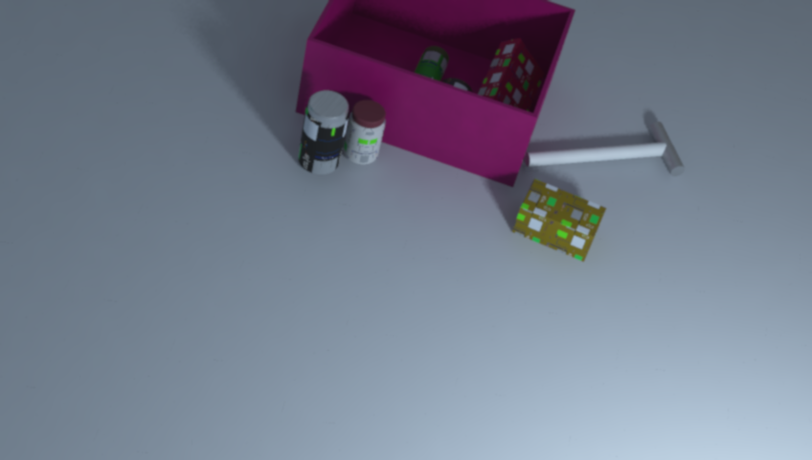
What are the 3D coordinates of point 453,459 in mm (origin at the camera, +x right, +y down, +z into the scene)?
(69, 334, 2122)

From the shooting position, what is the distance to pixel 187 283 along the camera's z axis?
224.8 centimetres

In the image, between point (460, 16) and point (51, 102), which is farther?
point (460, 16)

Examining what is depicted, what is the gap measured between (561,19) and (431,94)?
333 millimetres

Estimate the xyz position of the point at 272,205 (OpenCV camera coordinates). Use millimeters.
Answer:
(-218, -40, 2382)

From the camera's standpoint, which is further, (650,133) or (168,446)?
(650,133)

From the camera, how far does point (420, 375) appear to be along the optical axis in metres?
2.211

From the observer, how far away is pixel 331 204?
240.6 cm

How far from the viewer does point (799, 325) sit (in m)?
2.410

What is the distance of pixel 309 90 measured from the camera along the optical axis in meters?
2.484

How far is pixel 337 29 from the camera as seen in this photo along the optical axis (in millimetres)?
2621

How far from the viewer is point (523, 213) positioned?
2.394 meters

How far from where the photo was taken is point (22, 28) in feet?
8.366

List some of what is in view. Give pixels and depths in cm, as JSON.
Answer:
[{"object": "hammer", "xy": [615, 152], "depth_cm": 257.1}, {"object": "box", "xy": [558, 219], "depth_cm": 238.2}]

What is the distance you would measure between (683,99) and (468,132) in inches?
20.09

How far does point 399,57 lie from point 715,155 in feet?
1.976

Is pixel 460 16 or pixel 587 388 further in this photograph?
pixel 460 16

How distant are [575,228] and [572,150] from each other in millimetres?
222
